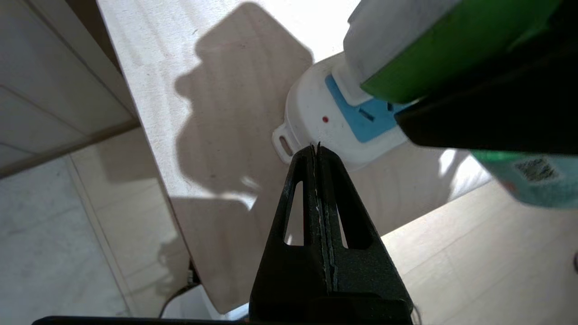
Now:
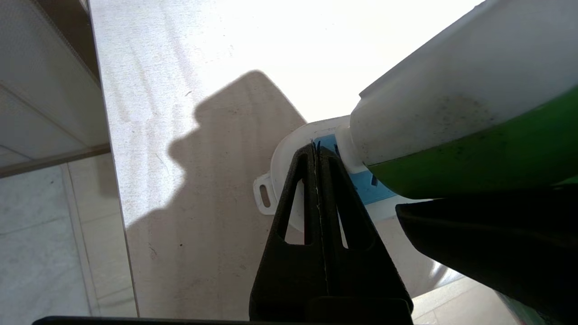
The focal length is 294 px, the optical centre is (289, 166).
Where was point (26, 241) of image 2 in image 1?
[46, 233]
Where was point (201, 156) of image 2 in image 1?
[217, 92]
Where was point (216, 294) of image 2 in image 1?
[252, 220]
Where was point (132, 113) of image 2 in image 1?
[144, 57]
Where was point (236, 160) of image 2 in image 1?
[251, 92]
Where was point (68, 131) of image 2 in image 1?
[65, 118]
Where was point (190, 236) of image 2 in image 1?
[220, 167]
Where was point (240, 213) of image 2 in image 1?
[263, 142]
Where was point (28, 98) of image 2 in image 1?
[19, 87]
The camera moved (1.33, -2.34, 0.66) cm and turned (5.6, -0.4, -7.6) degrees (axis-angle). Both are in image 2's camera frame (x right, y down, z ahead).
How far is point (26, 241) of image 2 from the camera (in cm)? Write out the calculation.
Same point in image 1: (46, 233)
Lens distortion: small
With the camera's turn undone = (46, 233) rotated by (-5.6, 0.4, 7.6) degrees = (35, 230)
Shift in y = 230 − 241 = -11 px
Pixels from centre = 230 − 166 = 64 px
Depth = (focal length × move down − pixels from centre × move ahead) ÷ shift = (294 × (-2.34) − 64 × 0.66) ÷ (-11) = (-687.96 − 42.24) ÷ (-11) = -730.2 ÷ (-11) = 66.4 cm
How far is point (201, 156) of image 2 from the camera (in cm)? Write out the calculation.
Same point in image 1: (217, 92)
Lens distortion: small
With the camera's turn undone = (217, 92) rotated by (-5.6, 0.4, 7.6) degrees = (229, 113)
Shift in y = 113 − 156 = -43 px
Pixels from centre = 113 − 166 = -53 px
Depth = (focal length × move down − pixels from centre × move ahead) ÷ shift = (294 × (-2.34) − (-53) × 0.66) ÷ (-43) = (-687.96 − (-34.98)) ÷ (-43) = -652.98 ÷ (-43) = 15.2 cm
